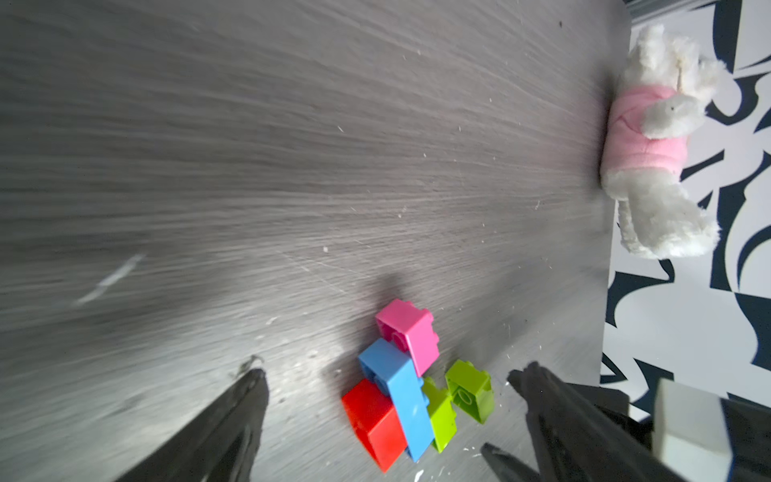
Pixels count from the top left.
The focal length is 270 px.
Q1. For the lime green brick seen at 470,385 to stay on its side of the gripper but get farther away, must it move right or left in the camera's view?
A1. Right.

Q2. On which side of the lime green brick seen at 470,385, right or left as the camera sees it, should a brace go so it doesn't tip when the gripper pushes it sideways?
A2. Right.

